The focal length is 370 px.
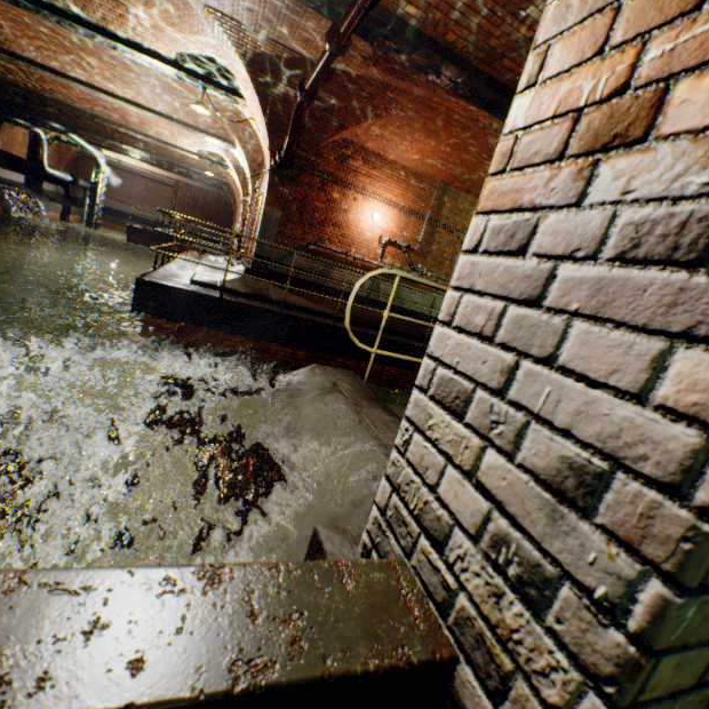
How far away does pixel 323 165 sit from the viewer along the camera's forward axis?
9.42m

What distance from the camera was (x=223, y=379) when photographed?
7926 mm

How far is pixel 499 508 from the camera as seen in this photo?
69 cm

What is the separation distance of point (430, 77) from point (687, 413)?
6589 millimetres

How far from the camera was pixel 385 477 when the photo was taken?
3.48 feet

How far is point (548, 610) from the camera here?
572 millimetres

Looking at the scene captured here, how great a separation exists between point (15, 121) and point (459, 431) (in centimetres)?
2984

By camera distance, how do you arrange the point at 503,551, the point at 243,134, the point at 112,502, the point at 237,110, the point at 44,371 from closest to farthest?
the point at 503,551 < the point at 112,502 < the point at 237,110 < the point at 243,134 < the point at 44,371

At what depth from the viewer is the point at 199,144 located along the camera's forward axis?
15912 mm

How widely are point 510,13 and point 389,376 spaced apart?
6874 mm

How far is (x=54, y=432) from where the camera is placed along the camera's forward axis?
2.53 meters

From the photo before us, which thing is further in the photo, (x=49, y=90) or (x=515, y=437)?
(x=49, y=90)

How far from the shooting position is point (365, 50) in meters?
5.86

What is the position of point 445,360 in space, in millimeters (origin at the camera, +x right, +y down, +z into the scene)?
(227, 16, 916)

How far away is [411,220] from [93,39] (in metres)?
8.25

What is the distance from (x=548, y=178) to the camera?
2.40 feet

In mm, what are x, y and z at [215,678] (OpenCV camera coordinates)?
(-208, 485, 548)

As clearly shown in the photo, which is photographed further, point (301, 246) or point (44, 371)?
point (44, 371)

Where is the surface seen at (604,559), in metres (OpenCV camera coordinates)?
(0.35, 0.29, 0.52)

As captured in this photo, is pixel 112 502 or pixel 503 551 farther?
pixel 112 502

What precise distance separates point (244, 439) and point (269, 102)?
8194 millimetres

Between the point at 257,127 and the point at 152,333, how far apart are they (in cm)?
566

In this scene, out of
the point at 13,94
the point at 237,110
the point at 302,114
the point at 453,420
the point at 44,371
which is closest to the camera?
the point at 453,420
